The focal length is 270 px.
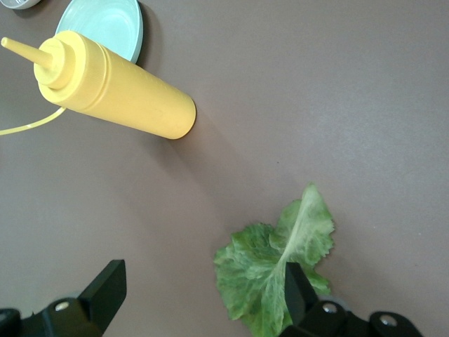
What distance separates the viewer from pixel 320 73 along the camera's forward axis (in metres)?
0.290

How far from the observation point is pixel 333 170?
278 millimetres

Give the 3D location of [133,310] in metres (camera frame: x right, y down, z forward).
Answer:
(-0.129, 0.197, 0.376)

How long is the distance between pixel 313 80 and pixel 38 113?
0.504 meters

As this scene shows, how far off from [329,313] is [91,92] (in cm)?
22.2

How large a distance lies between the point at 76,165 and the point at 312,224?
0.392 meters

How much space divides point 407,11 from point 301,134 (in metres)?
0.151

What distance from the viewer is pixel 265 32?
323 millimetres

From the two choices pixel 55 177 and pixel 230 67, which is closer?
pixel 230 67

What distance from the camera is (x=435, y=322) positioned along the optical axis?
0.232 metres

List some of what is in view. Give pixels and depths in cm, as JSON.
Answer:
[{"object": "leaf", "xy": [278, 275], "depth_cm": 27.5}]

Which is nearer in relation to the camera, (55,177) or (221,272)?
(221,272)

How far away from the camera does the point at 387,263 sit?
0.821 feet

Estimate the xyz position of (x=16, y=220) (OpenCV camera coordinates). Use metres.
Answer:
(-0.404, 0.097, 0.518)

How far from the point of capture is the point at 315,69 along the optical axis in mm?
293

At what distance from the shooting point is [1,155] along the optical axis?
559mm

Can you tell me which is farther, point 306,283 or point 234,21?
point 234,21

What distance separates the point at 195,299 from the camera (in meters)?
0.336
